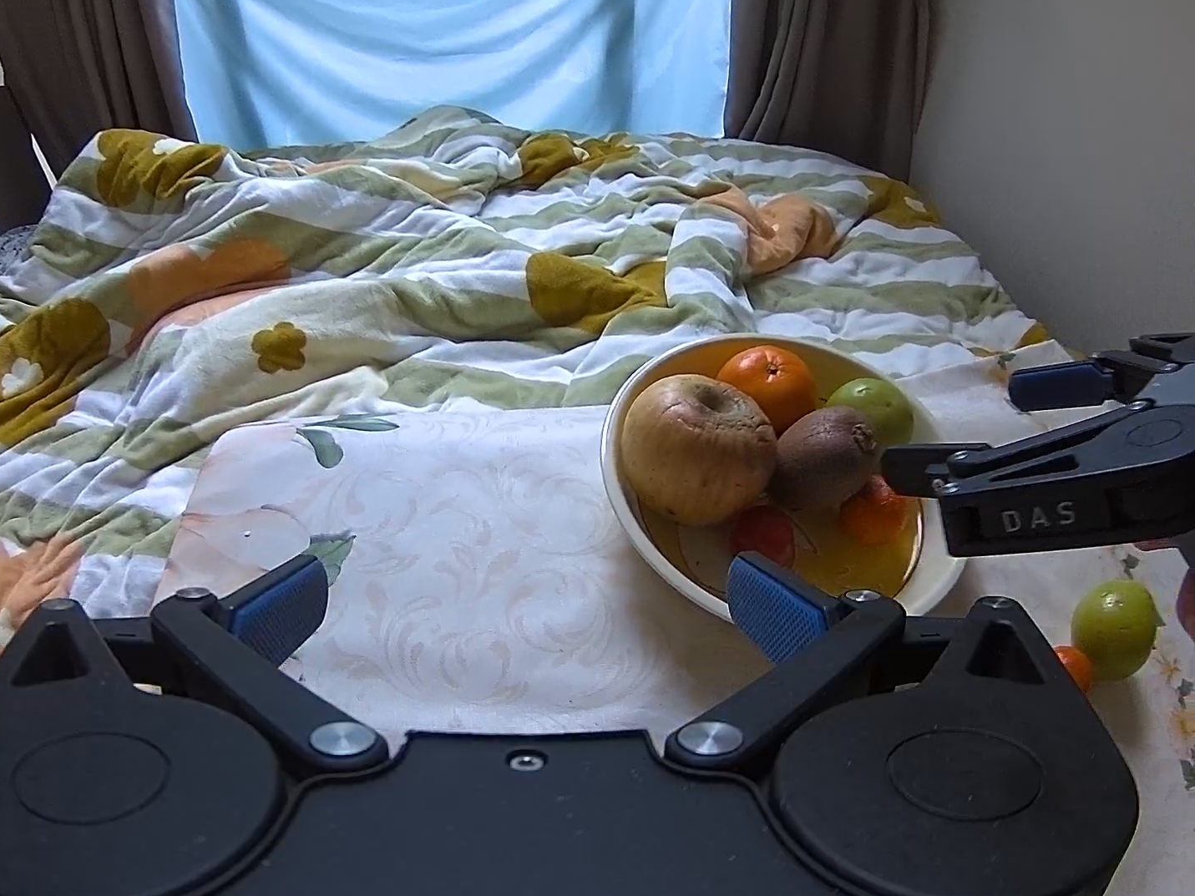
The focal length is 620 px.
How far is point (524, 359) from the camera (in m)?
0.680
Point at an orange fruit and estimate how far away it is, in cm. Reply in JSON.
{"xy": [877, 511], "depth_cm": 25.5}
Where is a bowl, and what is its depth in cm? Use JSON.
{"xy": [691, 552], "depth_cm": 27.6}
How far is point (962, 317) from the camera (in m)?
0.708
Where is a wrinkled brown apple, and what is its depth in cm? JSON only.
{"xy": [696, 442], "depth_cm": 24.9}
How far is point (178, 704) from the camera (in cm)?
6.0
